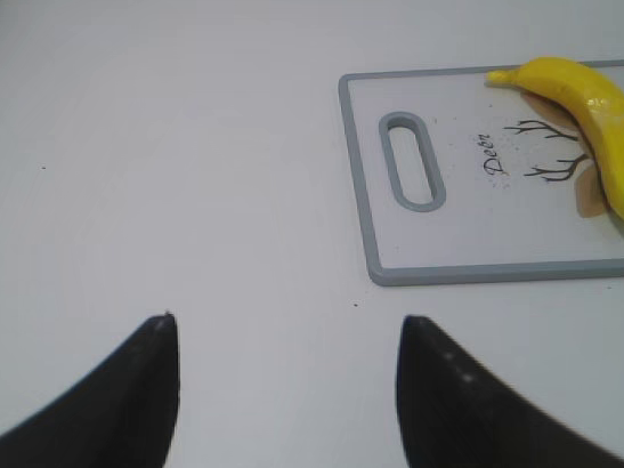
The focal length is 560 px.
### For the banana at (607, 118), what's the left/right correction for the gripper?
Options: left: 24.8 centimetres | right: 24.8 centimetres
right: 24.8 centimetres

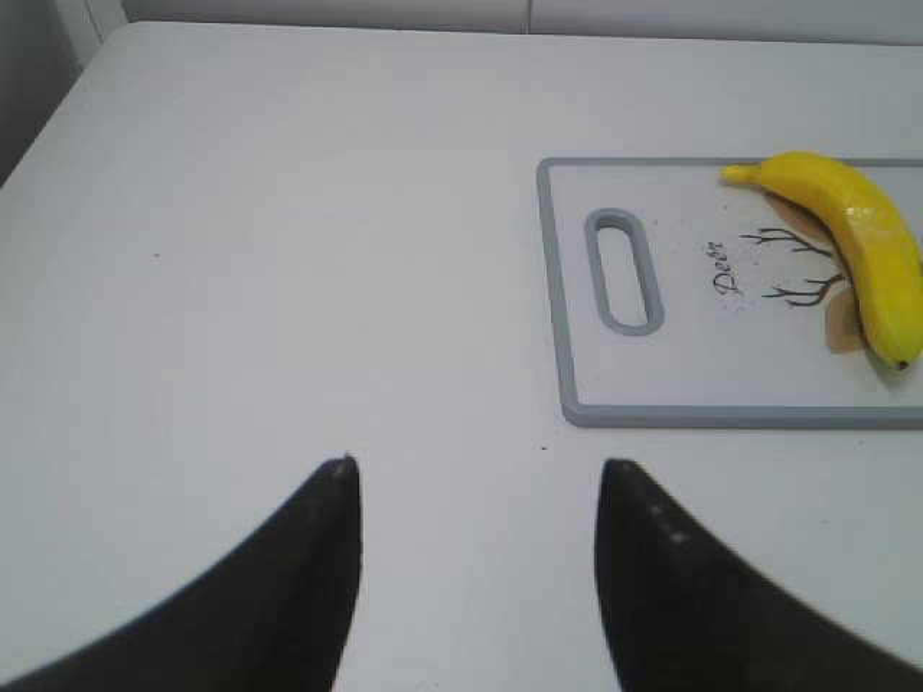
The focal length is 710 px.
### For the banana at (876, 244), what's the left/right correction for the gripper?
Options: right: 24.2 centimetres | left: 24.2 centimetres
right: 24.2 centimetres

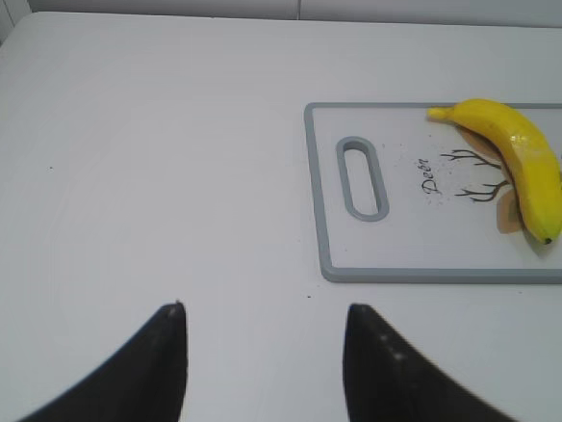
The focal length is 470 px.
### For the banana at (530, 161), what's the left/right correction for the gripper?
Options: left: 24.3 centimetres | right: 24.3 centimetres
right: 24.3 centimetres

